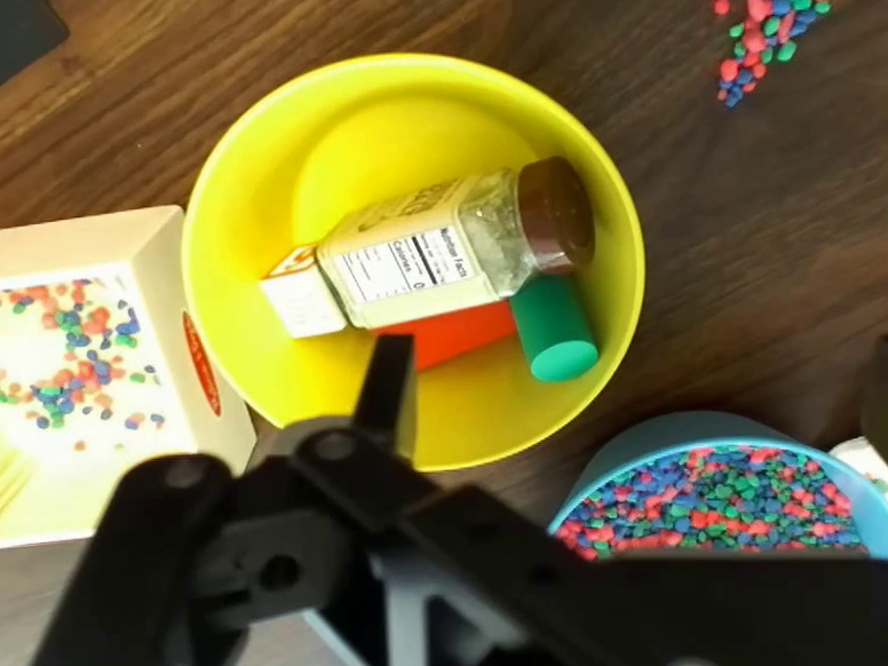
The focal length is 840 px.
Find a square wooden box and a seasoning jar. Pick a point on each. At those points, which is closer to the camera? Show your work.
Square wooden box: at (10, 478), depth ≈ 40.9 cm
Seasoning jar: at (437, 250), depth ≈ 31.9 cm
Comparison: 31.9 < 40.9
Answer: seasoning jar
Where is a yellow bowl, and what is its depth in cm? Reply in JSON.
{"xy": [387, 124], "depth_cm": 35.5}
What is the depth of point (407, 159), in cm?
36.3
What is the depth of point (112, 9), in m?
0.342
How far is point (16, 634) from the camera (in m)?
0.485
